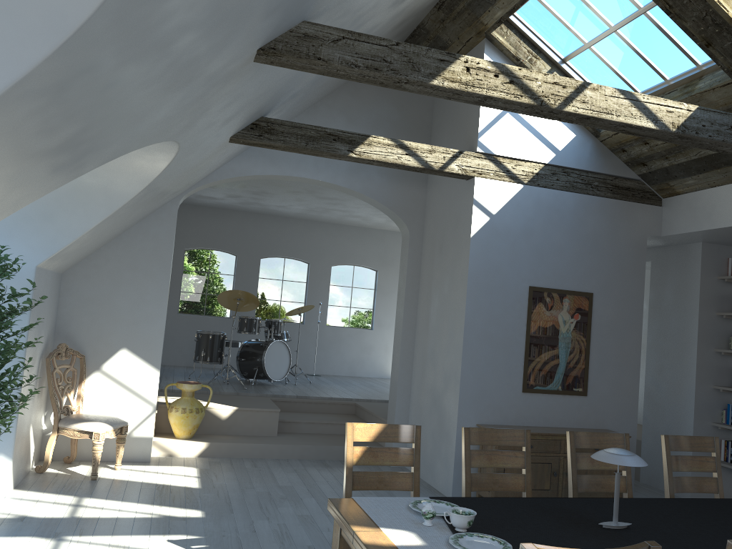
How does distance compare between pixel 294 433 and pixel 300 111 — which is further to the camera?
pixel 294 433

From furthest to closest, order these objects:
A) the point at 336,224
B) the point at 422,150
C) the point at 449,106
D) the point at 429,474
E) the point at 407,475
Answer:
the point at 336,224 → the point at 449,106 → the point at 429,474 → the point at 422,150 → the point at 407,475

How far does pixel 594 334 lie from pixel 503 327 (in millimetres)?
1033

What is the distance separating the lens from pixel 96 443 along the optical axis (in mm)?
5585

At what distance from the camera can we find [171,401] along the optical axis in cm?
742

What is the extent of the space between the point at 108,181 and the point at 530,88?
10.7ft

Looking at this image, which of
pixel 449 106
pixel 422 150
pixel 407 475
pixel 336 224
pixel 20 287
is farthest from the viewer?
pixel 336 224

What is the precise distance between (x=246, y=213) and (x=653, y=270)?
7.25 meters

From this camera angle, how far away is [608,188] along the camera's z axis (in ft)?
21.7

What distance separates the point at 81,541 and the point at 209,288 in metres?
7.81

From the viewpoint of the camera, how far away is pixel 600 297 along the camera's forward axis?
6511mm

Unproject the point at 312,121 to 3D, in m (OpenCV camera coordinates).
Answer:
(-0.60, -1.70, 7.05)

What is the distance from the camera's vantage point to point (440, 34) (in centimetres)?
667

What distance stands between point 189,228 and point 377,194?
218 inches

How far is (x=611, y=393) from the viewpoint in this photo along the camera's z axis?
6498mm

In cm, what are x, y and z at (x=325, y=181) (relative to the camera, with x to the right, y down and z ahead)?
(-45, -104, 706)

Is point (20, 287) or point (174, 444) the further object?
point (174, 444)

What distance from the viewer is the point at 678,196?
6.60 meters

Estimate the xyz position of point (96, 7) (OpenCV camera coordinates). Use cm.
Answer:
(-86, -86, 203)

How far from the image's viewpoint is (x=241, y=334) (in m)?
11.8

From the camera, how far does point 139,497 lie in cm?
522

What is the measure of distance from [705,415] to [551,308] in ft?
7.21

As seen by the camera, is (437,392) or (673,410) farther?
(673,410)
